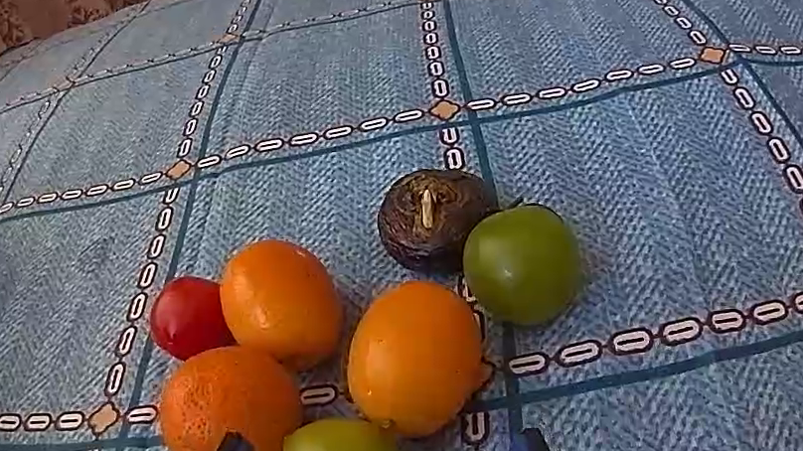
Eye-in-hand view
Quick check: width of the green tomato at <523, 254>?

3.4 cm.

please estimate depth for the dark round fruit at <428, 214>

19.2 cm.

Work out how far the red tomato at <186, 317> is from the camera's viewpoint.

18.8 cm.

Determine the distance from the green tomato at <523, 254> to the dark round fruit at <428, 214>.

3.7 cm.

